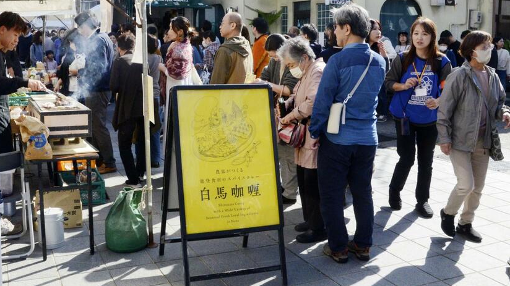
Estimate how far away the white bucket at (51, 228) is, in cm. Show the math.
Edge pixels: (50, 207), (52, 249)
True size ~ 36.9 cm
Apparent size = sqrt((52 - 50)**2 + (249 - 207)**2) = 42 px
Focal length ~ 530 px
Distance = focal length * true size / apparent size = 530 * 36.9 / 42 = 465.6 cm
